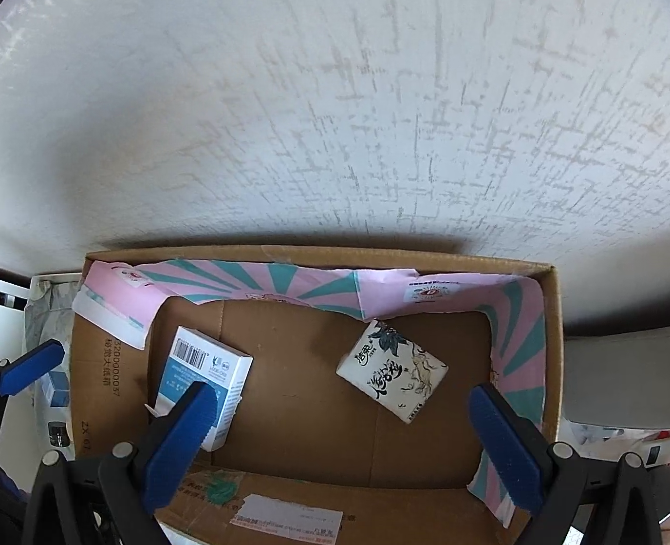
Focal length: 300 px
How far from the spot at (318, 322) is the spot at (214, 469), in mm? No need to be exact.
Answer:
146
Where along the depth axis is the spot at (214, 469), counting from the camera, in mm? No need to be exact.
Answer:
184
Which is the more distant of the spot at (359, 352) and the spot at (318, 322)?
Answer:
spot at (318, 322)
